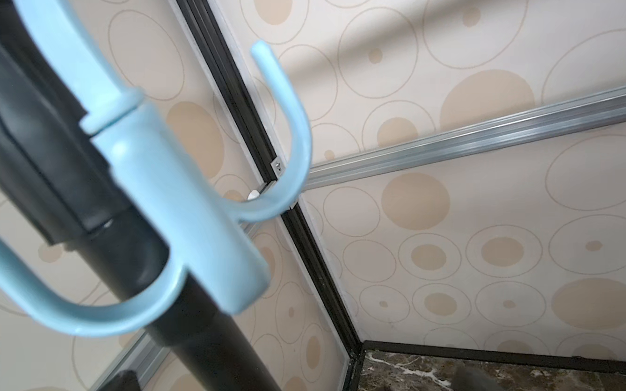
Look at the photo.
Prompt: Please report the distance between the lens and the surface at (342, 223). (Unit: inches) Number only.
Response: 23.4

Prompt: Depth to the surface at (501, 235), please. (Unit: inches) Number only.
Response: 19.8

Prompt: What is the distance between the camera and the surface at (212, 344) (inches)? Number only.
Response: 3.9

Prompt: So which is further, the surface at (318, 131) or the surface at (575, 83)?
Response: surface at (318, 131)

